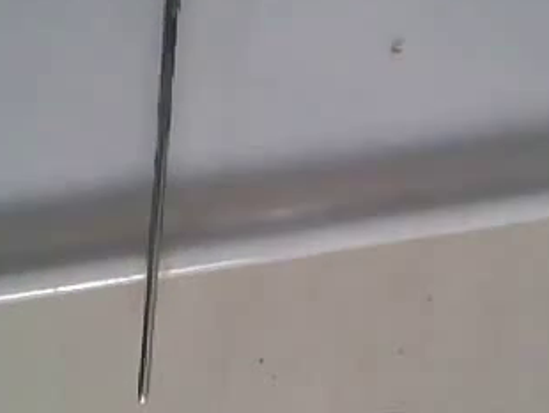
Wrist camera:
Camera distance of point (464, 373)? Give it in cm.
around 21.4 centimeters

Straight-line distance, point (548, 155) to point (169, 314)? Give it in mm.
around 95 millimeters

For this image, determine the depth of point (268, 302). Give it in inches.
around 8.0 inches

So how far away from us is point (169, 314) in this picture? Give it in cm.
around 20.1 centimeters

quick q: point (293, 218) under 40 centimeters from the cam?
yes

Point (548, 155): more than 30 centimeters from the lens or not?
no

